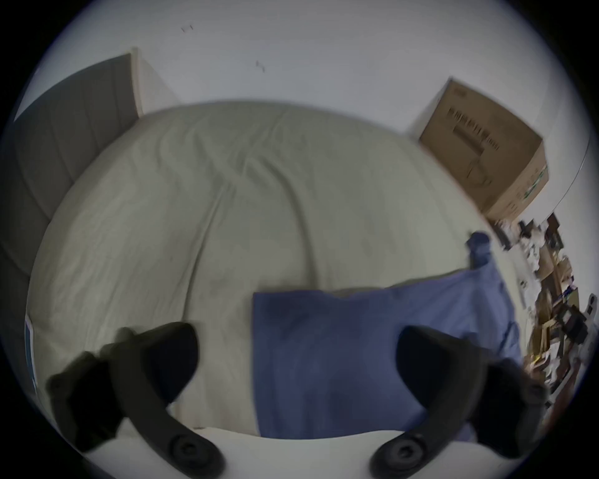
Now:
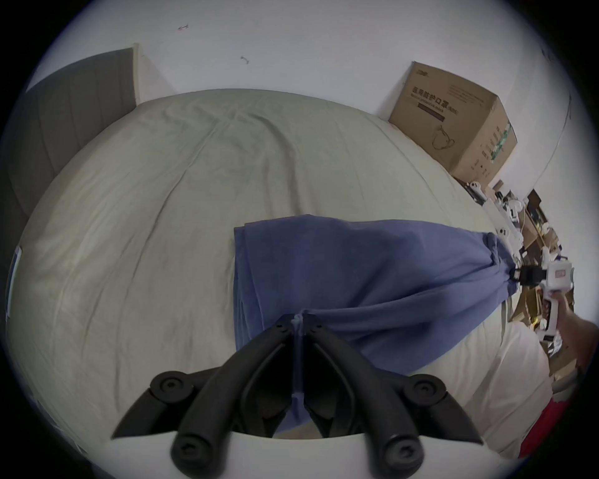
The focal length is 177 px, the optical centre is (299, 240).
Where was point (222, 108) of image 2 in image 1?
[229, 146]
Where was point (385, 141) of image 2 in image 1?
[426, 190]
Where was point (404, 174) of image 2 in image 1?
[447, 260]
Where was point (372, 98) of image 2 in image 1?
[403, 114]
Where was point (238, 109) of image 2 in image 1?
[249, 149]
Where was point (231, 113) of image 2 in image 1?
[239, 160]
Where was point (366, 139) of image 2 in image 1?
[408, 198]
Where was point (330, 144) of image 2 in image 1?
[371, 230]
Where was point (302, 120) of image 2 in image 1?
[334, 172]
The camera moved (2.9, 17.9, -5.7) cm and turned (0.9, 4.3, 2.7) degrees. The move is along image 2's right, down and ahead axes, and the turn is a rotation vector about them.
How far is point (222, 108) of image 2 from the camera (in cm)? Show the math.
Match in image 1: (229, 146)
Lens distortion: too large to triangulate
Depth by eye ≈ 37.7 cm
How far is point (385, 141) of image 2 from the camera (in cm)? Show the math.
Match in image 1: (426, 190)
Lens distortion: too large to triangulate
Depth by eye ≈ 48.0 cm
